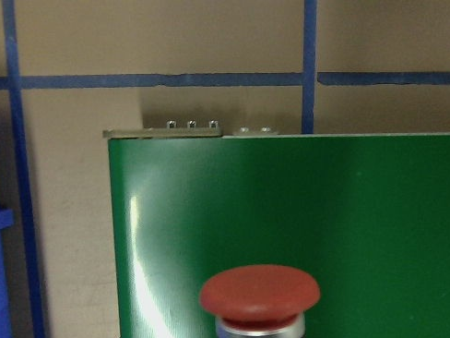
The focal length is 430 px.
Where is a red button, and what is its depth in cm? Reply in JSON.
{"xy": [265, 295], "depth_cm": 14.1}
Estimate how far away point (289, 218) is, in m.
0.300
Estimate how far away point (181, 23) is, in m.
0.339
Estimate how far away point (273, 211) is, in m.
0.299
